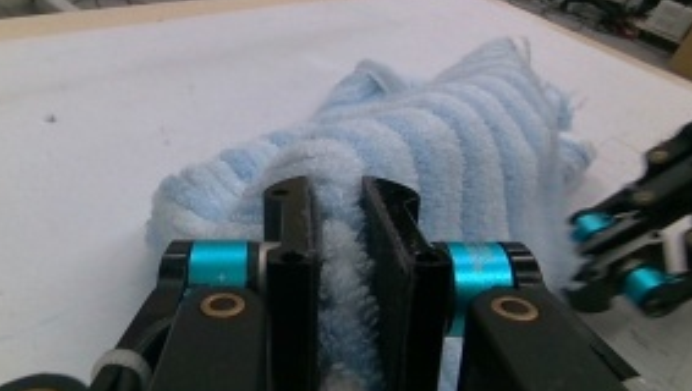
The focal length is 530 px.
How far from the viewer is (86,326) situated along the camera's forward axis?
6.55 inches

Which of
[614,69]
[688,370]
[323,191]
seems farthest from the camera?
[614,69]

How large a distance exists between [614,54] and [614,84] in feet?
0.309

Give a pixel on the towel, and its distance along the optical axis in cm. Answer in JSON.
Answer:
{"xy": [448, 135], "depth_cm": 17.7}

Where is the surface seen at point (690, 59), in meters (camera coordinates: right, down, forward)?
(1.641, -0.652, 2.748)

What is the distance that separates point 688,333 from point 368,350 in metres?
0.214

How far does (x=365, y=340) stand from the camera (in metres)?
0.093

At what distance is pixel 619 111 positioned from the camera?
44.6cm

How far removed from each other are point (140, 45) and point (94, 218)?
0.171 metres

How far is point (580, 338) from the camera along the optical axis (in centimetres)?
6.7

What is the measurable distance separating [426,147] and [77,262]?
0.131 m

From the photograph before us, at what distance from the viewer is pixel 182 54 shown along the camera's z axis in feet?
1.106

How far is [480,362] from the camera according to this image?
0.071 metres

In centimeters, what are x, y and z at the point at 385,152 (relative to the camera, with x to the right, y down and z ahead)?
(1.1, -1.3, 16.3)

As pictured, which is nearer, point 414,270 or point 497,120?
point 414,270

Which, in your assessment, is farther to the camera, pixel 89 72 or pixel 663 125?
pixel 663 125

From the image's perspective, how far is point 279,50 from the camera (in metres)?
0.379

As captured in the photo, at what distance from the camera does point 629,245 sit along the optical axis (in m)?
0.224
